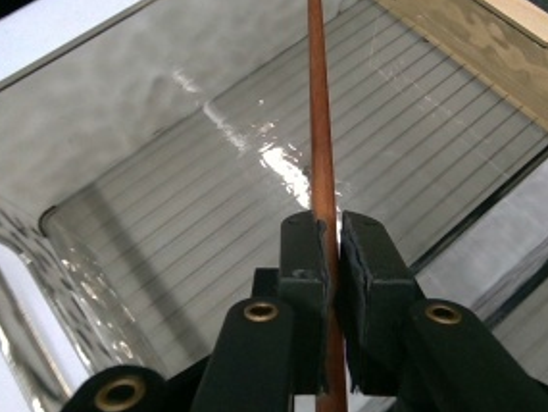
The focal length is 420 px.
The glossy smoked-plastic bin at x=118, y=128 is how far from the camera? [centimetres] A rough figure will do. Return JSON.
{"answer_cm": 22}
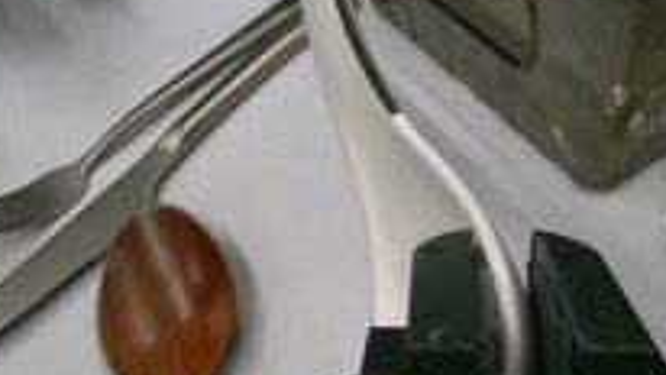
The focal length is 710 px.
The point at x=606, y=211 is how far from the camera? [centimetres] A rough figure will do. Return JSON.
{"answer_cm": 22}
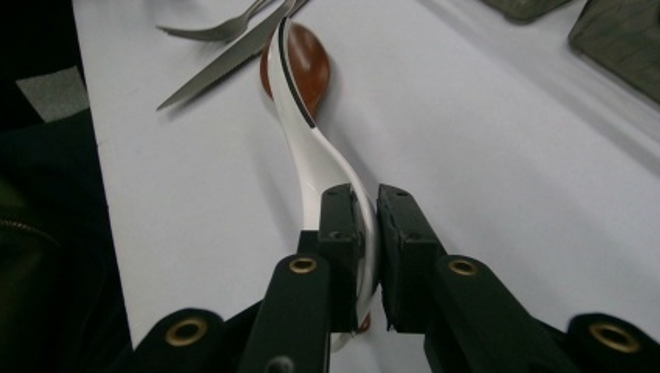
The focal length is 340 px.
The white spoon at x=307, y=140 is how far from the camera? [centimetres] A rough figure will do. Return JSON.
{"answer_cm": 12}
